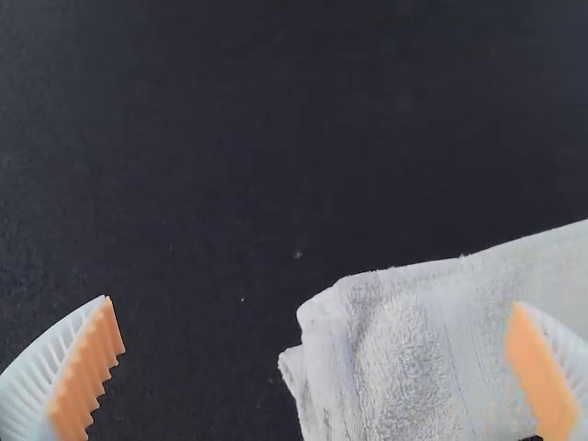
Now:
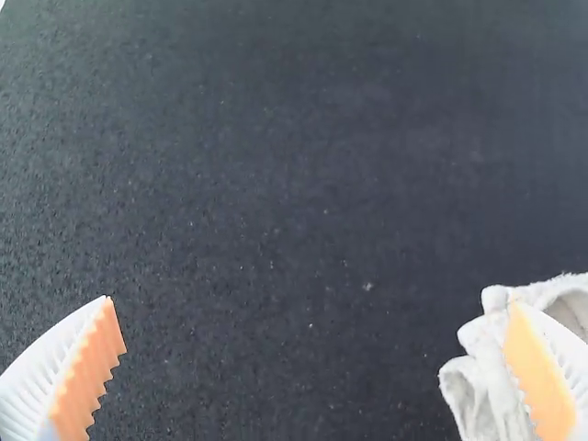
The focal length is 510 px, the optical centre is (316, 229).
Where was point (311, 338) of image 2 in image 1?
[246, 316]
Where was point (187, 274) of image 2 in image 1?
[121, 264]
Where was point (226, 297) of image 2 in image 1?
[159, 283]
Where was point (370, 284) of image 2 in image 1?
[300, 253]
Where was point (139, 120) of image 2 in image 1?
[68, 118]
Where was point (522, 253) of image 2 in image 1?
[461, 208]
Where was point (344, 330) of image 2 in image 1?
[279, 305]
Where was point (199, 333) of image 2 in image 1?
[137, 322]
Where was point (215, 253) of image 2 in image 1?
[146, 240]
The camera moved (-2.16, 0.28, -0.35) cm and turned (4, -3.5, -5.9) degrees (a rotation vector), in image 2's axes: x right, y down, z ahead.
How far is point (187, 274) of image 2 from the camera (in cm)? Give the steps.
Same point in image 1: (121, 264)
Lens distortion: too large to triangulate
Depth by eye ≈ 24.9 cm
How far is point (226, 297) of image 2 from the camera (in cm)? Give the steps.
Same point in image 1: (159, 283)
Lens distortion: too large to triangulate
Depth by eye ≈ 24.5 cm
